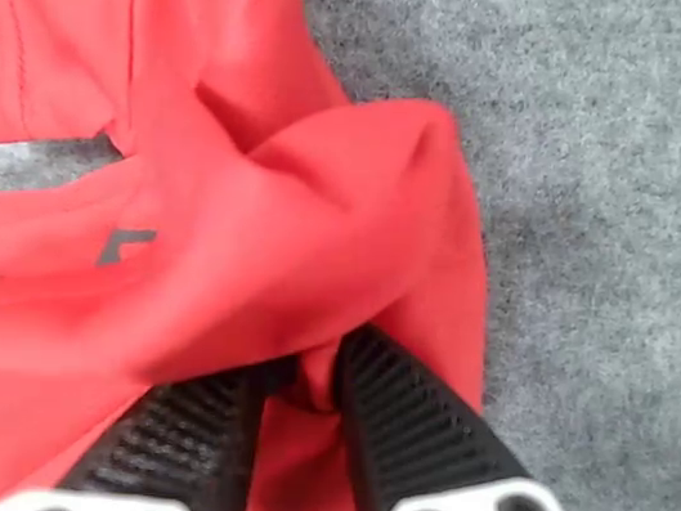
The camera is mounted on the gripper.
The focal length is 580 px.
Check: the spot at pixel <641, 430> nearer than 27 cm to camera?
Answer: yep
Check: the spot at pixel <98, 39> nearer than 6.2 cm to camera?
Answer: nope
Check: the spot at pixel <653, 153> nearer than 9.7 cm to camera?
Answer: nope
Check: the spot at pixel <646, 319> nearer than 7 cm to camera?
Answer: nope
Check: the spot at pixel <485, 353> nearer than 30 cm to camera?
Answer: yep
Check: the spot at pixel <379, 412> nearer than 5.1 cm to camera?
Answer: nope
